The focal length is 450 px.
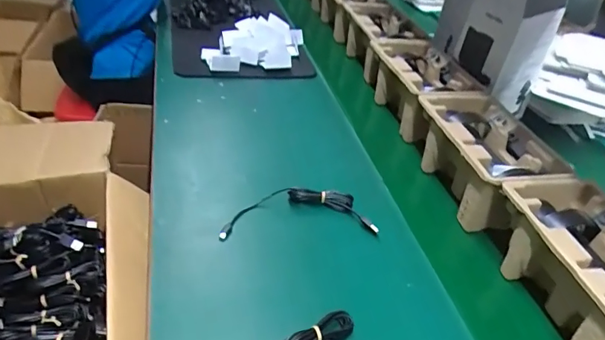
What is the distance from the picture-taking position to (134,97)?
3.583 feet

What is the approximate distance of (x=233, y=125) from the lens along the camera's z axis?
1.098 metres

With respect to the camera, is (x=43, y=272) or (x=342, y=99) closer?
(x=43, y=272)

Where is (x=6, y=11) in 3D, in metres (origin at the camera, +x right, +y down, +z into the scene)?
(-1.558, -0.839, 2.392)

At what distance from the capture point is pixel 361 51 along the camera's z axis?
109.0 centimetres

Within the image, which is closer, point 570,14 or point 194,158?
point 194,158

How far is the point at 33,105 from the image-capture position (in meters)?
1.767

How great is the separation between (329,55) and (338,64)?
0.028 metres

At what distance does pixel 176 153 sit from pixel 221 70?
0.357 meters

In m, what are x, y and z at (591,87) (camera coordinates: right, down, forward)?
(0.584, -0.168, 0.917)

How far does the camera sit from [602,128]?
0.948 m

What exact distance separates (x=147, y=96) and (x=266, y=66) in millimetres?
321

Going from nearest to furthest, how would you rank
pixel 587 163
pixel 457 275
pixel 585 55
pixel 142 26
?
pixel 457 275
pixel 587 163
pixel 585 55
pixel 142 26

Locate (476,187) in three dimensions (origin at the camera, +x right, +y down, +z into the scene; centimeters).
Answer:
(23.7, 2.3, 61.9)

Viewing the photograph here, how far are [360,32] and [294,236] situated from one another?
1.921ft

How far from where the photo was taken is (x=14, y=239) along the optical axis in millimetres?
620

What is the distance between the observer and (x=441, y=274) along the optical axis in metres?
0.692

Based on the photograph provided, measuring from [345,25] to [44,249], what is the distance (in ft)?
2.406

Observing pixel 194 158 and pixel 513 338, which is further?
pixel 194 158

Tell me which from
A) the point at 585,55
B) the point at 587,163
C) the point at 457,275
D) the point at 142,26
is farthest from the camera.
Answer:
the point at 142,26

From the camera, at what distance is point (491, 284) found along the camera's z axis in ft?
2.076

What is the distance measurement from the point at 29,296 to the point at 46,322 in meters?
0.042

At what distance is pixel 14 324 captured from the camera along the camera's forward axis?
55.7cm
